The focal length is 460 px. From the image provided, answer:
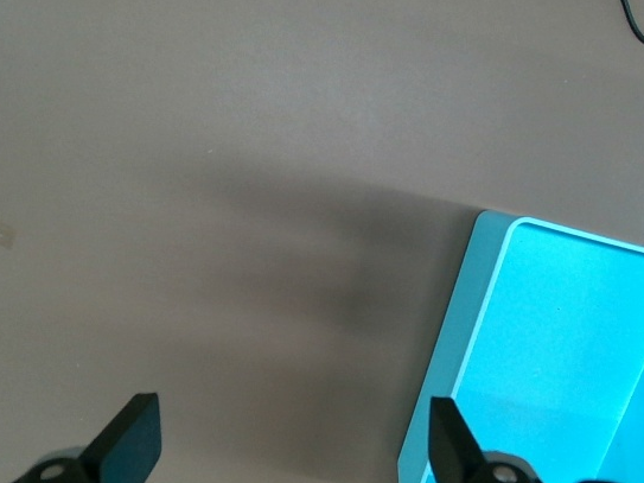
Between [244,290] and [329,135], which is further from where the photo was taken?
[244,290]

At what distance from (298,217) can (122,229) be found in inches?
6.73

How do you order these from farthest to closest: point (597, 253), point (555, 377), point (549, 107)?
1. point (555, 377)
2. point (597, 253)
3. point (549, 107)

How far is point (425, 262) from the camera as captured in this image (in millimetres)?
449

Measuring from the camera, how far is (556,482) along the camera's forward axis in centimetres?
49.9

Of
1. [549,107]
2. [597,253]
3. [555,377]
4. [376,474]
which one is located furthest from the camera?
[376,474]

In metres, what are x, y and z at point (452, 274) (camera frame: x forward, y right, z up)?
(0.452, 0.129, -0.033)

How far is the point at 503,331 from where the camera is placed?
461 millimetres

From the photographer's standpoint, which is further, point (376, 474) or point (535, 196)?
point (376, 474)

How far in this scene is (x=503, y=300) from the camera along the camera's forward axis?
45.4 cm

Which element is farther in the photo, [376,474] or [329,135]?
[376,474]

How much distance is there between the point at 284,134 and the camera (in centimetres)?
42.4

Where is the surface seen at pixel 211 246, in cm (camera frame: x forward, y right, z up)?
(44.9, -10.7, -0.5)

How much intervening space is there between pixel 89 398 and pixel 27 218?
0.646 ft

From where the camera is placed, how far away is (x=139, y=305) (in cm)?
46.4

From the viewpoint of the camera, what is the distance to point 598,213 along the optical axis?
0.435 meters

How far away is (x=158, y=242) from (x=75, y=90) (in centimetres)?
15.6

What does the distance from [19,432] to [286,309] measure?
1.072 ft

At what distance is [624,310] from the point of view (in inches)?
17.92

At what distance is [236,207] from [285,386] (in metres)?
0.194

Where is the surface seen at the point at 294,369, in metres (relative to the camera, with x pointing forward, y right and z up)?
(0.476, -0.028, -0.133)

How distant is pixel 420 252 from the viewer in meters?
0.447

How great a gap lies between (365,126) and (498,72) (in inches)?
5.04
